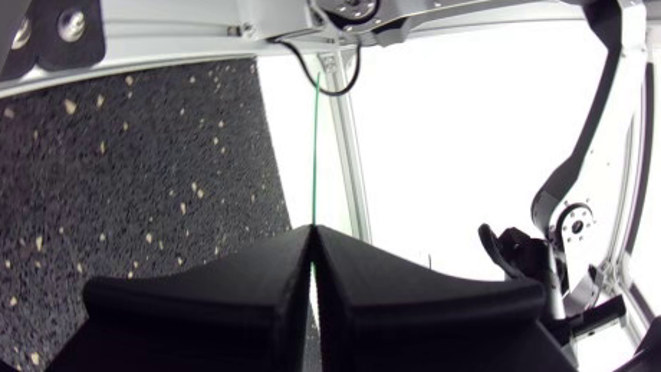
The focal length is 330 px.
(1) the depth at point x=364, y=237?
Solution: I'd estimate 31.1 in.
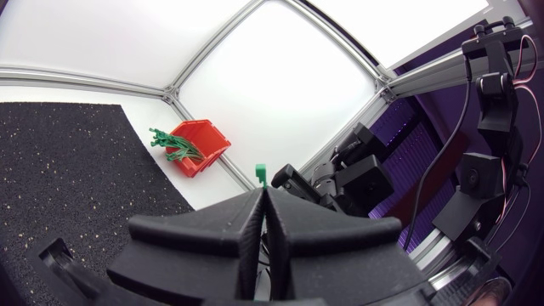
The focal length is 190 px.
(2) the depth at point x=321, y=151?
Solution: I'd estimate 29.8 in.
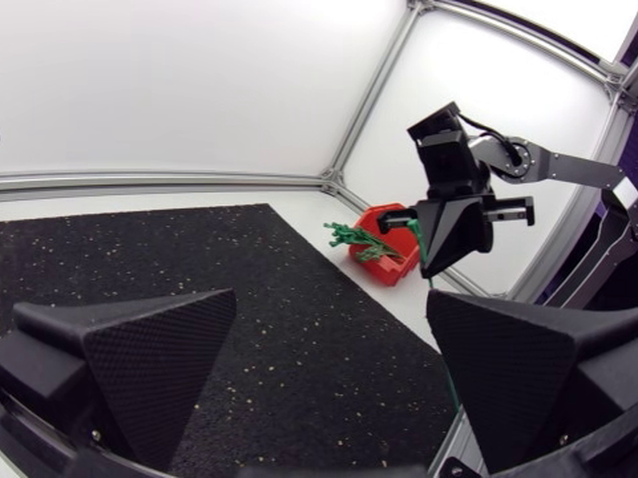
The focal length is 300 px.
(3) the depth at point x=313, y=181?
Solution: I'd estimate 37.8 in.
